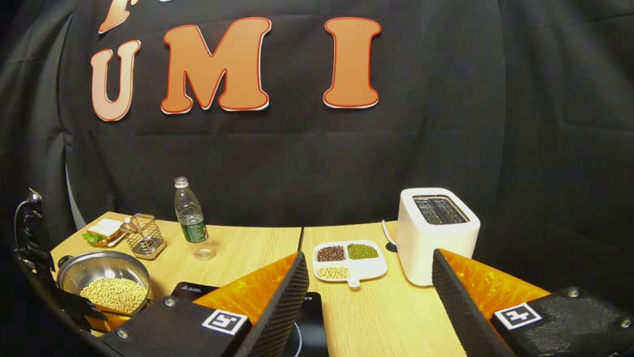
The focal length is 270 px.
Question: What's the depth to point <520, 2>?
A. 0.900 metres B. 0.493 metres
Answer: B

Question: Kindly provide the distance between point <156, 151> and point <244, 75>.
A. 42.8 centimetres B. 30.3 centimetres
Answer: A

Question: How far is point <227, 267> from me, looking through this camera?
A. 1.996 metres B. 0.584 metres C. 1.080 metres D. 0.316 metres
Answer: B

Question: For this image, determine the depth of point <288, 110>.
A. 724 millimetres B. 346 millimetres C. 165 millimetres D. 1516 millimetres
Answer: A

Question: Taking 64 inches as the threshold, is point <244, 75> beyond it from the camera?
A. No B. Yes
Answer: A

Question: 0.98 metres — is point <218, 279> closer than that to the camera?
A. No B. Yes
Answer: B

